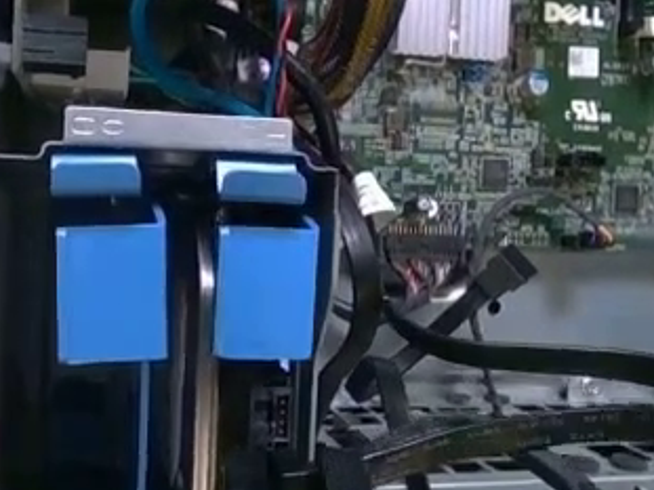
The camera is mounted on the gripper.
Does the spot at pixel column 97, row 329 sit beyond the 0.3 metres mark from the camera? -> No.
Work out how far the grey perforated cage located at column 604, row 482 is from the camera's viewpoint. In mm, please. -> Approximately 258 millimetres.
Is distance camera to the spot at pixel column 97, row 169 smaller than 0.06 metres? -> No.
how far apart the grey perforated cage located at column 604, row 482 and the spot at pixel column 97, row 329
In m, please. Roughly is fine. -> Best guess: 0.17 metres.
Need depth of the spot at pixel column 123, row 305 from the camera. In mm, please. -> Roughly 155 millimetres from the viewpoint.
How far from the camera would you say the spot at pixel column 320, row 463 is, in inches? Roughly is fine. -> Approximately 6 inches.
